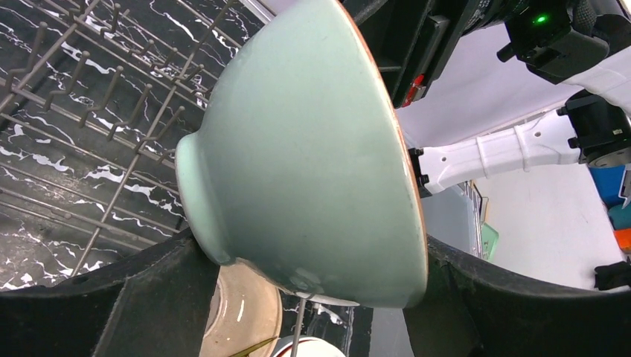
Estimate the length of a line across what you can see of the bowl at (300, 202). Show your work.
True size ≈ 8.3 cm
Edge pixels: (251, 38), (334, 303)
Size in pixels = √((334 − 251)² + (303 − 38)²) = 278 px
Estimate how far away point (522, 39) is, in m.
0.220
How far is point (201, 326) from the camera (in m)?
0.117
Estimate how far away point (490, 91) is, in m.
0.702
